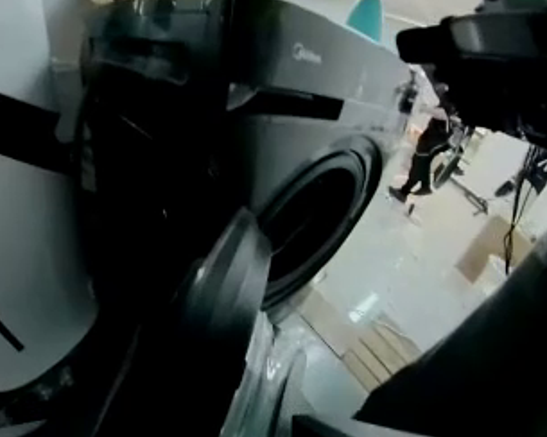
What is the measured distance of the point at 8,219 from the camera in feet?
0.77

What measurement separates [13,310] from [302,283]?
74.2 cm

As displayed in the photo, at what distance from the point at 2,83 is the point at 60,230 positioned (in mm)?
228

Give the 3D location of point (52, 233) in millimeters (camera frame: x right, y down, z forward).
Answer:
(-321, 6, 317)

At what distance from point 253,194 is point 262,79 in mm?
153

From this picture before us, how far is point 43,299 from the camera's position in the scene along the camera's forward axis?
32.1 cm

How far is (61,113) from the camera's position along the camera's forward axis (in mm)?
304

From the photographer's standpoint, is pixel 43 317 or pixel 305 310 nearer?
pixel 43 317

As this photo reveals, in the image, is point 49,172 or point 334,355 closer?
point 49,172

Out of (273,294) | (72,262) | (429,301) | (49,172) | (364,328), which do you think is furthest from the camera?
(429,301)

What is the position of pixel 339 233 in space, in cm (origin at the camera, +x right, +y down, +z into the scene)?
(18.6, 3.9, 79.6)

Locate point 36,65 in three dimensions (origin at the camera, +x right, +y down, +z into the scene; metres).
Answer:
(-0.264, -0.214, 0.245)

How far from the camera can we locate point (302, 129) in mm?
376

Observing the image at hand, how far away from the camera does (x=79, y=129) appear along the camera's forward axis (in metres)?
0.34

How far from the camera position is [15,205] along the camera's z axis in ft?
0.80

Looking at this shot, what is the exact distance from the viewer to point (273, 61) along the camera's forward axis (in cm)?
28.5

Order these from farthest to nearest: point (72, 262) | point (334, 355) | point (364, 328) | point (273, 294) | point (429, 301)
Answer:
1. point (429, 301)
2. point (364, 328)
3. point (334, 355)
4. point (273, 294)
5. point (72, 262)

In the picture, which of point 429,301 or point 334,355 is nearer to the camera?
point 334,355

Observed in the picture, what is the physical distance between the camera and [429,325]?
1734 mm

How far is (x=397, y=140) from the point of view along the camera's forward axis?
0.66 metres

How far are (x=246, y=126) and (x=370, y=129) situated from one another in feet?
0.96

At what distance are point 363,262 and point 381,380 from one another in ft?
3.40
